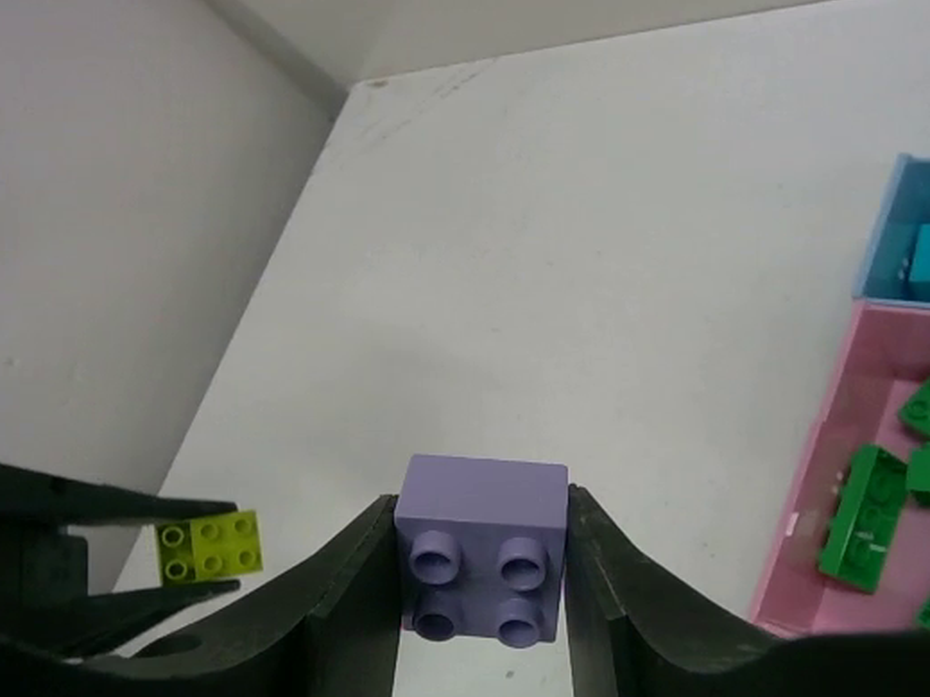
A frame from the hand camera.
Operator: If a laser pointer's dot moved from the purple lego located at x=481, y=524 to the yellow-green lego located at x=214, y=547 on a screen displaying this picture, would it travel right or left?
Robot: left
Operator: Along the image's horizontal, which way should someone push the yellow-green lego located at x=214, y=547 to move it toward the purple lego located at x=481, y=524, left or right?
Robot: right
